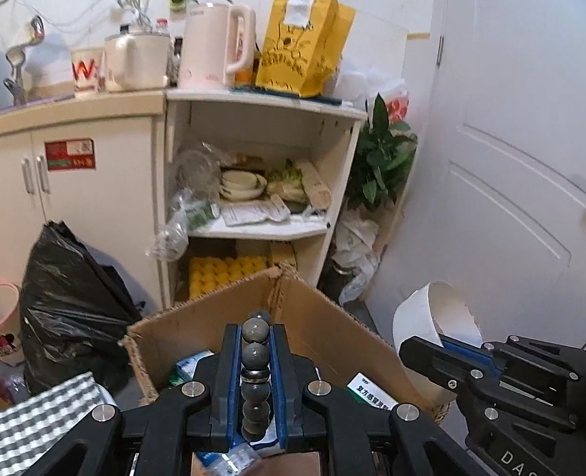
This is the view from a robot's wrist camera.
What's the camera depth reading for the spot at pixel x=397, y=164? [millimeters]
798 mm.
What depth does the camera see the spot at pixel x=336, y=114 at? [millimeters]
669 mm.
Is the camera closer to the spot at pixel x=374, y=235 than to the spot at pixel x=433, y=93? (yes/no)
No.
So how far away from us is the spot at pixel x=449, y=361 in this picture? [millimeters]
128 mm.
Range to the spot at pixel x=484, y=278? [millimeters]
675 mm.
